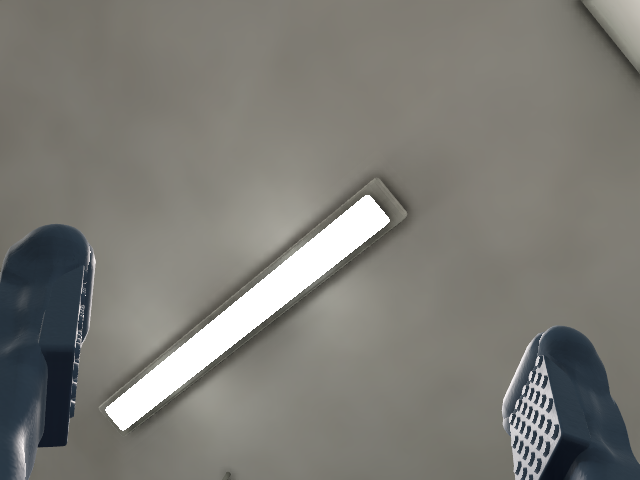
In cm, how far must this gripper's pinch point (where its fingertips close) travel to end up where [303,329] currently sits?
164.2

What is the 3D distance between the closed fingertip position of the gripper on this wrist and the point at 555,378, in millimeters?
54

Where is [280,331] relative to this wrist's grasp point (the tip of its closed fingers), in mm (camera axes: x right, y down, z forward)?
(-124, 270, 1642)

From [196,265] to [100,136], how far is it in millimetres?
507

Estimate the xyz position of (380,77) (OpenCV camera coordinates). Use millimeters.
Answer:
(165, -443, 1525)

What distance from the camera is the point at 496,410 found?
166.4 cm

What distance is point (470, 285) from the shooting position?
159.7cm

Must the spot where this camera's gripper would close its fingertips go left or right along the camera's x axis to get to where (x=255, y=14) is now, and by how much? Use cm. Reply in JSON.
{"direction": "left", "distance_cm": 17.9}

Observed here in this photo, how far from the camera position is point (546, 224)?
1.509m

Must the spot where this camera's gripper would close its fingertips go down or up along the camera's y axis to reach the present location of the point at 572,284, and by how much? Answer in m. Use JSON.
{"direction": "down", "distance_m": 0.101}

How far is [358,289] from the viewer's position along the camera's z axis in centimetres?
168.1

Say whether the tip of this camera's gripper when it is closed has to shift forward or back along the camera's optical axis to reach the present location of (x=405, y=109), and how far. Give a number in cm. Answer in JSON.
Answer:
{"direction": "forward", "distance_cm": 139.4}

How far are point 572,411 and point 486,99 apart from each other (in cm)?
147.6

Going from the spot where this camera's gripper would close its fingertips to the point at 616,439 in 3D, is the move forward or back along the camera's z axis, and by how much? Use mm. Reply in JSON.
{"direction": "back", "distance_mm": 28}

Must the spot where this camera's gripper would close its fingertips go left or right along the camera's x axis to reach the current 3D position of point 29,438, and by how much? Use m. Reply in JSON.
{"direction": "left", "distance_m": 0.041}

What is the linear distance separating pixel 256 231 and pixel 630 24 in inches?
43.09

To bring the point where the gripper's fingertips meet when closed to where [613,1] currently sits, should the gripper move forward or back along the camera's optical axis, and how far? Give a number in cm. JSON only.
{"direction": "forward", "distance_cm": 105.0}

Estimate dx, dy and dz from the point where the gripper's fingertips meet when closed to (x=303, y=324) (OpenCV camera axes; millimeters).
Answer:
(-50, 244, 1617)

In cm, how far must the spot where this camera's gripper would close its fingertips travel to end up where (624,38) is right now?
143.6

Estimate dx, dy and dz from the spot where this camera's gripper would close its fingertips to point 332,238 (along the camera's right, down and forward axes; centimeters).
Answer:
(3.7, -2.5, 145.0)
